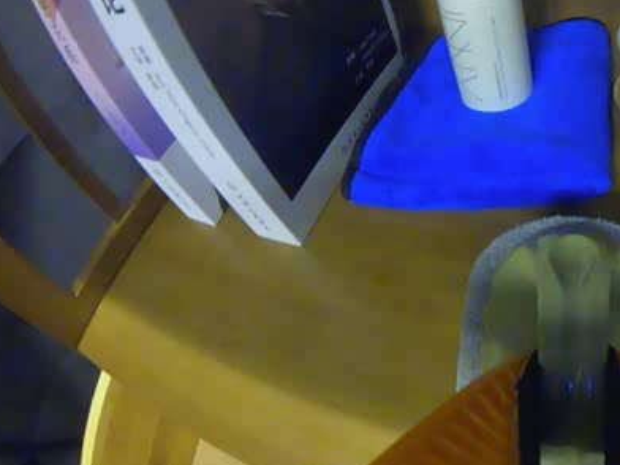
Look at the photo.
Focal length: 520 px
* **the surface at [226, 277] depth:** 30.3 centimeters
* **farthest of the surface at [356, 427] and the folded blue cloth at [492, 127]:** The folded blue cloth at [492, 127]
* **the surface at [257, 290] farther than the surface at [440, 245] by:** 3.9 centimeters
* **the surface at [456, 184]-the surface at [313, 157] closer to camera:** The surface at [456, 184]
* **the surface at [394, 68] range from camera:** 32.5 centimeters
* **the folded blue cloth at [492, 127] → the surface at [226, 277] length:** 17.9 centimeters
